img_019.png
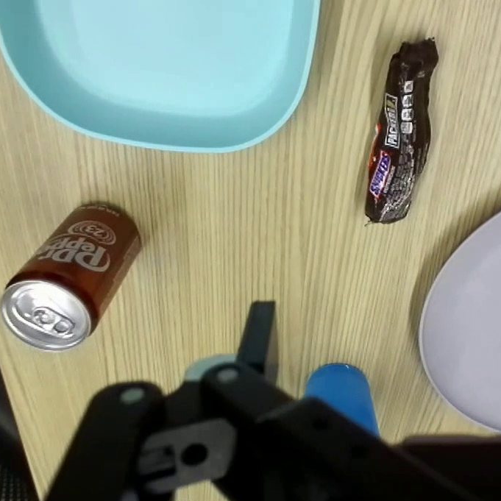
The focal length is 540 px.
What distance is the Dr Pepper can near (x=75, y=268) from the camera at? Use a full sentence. The camera sees the Dr Pepper can near (x=75, y=268) at a depth of 331 millimetres.
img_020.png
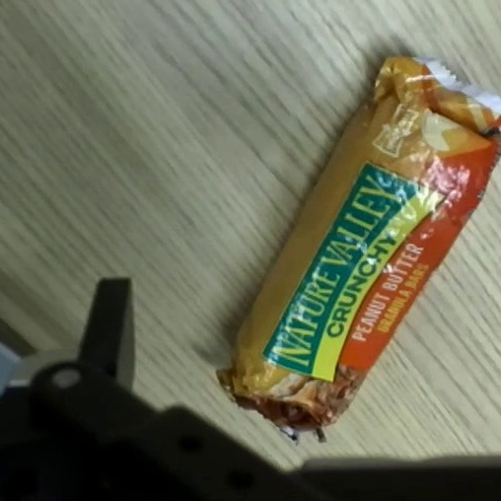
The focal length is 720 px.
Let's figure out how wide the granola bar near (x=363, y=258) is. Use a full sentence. The granola bar near (x=363, y=258) has a width of 44 millimetres.
